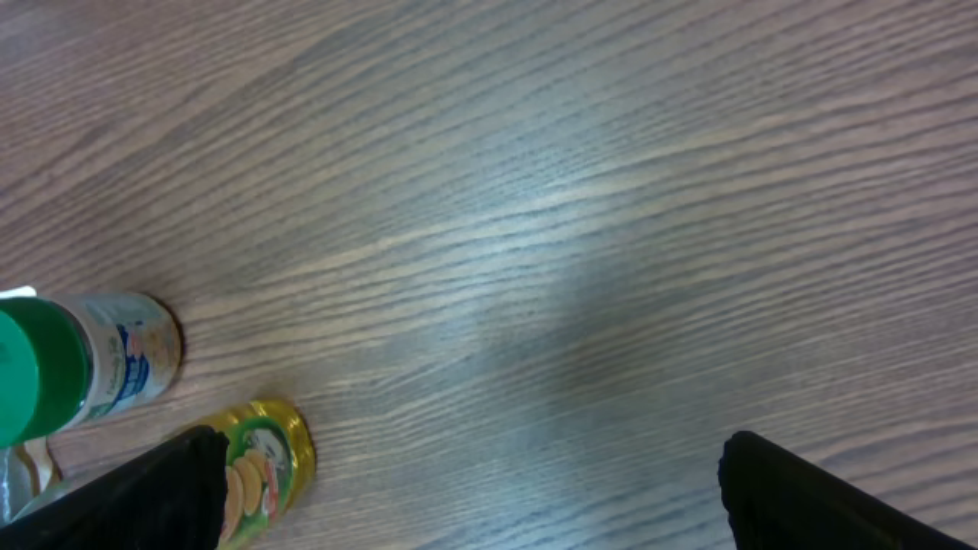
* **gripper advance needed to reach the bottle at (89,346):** 0.121 metres
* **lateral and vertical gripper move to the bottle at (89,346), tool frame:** left by 0.185 metres, then down by 0.055 metres
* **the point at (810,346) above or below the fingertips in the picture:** above
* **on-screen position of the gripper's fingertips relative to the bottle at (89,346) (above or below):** below
